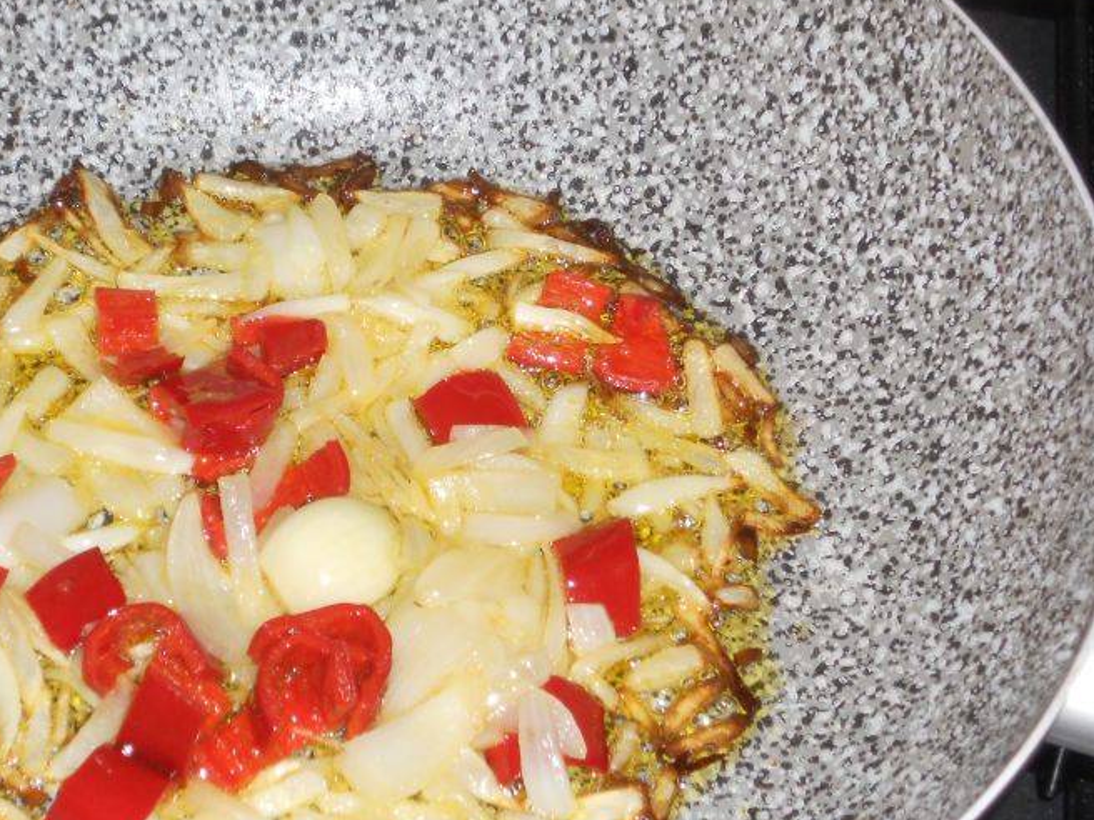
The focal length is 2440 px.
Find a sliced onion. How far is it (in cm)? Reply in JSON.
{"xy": [202, 587], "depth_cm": 44.0}
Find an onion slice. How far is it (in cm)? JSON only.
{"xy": [547, 752], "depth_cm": 42.5}
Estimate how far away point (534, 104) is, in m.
0.51
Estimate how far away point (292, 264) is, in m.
0.48
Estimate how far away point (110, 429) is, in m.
0.46
